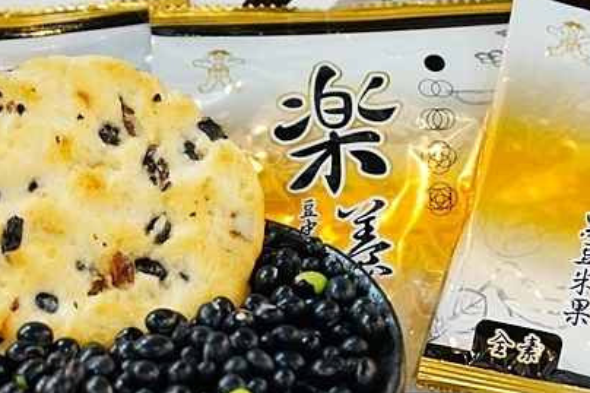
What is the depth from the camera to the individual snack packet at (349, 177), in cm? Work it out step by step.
Edge pixels: (411, 1), (411, 382)
True span across the view ≈ 11.5 cm
Apparent span = 382 - 1 = 381 px
Focal length ≈ 1300 px
Distance = focal length × true span / apparent span = 1300 × 11.5 / 381 = 39.2 cm
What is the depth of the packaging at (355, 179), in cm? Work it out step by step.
Edge pixels: (409, 1), (409, 376)
True span across the view ≈ 11.3 cm
Apparent span = 376 - 1 = 375 px
Distance = focal length × true span / apparent span = 1300 × 11.3 / 375 = 39.2 cm
